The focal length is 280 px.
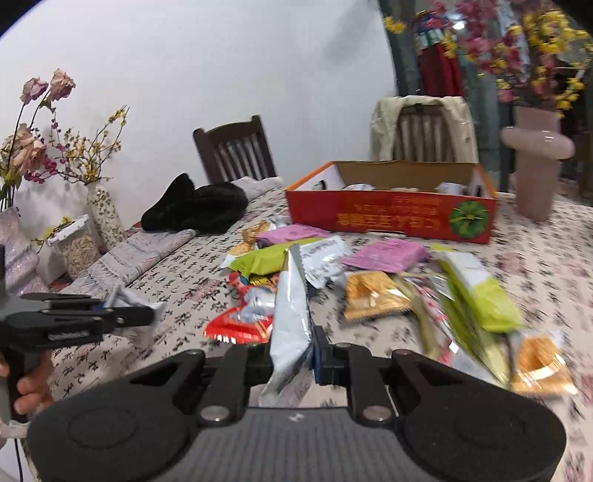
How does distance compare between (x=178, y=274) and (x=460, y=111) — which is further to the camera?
(x=460, y=111)

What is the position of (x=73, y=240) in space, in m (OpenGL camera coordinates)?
(-0.508, 0.061, -0.471)

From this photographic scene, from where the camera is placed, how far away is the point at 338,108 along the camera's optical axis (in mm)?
1643

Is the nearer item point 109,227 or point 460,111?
point 109,227

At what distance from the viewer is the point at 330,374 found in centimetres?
8.8

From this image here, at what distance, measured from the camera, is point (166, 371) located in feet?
0.24

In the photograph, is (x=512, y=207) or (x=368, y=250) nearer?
(x=368, y=250)

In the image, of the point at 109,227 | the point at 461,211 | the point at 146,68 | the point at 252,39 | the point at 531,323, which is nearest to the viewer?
the point at 531,323

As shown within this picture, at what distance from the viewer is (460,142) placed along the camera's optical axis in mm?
976

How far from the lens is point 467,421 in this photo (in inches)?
1.81

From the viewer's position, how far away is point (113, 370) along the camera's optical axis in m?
0.25

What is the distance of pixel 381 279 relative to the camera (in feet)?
0.86

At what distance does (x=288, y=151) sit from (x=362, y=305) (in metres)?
1.43

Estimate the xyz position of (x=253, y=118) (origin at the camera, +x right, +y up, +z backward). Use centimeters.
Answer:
(-20.8, 70.0, -115.2)

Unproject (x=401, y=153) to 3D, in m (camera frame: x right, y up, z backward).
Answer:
(0.500, 0.552, -1.188)

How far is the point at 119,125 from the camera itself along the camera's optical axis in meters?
0.59

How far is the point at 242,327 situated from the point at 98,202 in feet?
1.86

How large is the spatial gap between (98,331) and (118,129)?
2.361 feet

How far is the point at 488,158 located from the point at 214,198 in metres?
2.04

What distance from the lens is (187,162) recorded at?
905 millimetres

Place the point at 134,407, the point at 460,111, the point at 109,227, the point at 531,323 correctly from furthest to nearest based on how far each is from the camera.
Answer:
the point at 460,111
the point at 109,227
the point at 531,323
the point at 134,407

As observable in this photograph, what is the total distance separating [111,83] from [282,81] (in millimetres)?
1064

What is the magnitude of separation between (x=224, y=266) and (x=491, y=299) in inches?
13.47
